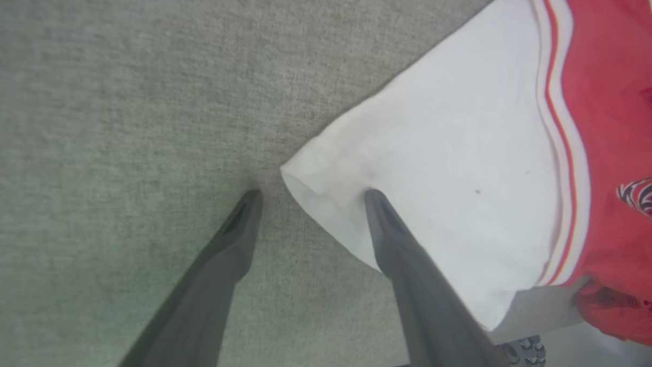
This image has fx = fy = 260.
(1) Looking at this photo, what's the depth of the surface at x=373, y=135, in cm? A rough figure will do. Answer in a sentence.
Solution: Judging by eye, the surface at x=373, y=135 is 10 cm from the camera.
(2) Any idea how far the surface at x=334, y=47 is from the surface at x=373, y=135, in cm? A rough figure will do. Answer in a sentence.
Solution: The straight-line distance between the surface at x=334, y=47 and the surface at x=373, y=135 is 3 cm.
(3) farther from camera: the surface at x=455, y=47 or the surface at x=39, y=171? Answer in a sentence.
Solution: For the surface at x=455, y=47 versus the surface at x=39, y=171, the deeper object is the surface at x=455, y=47.
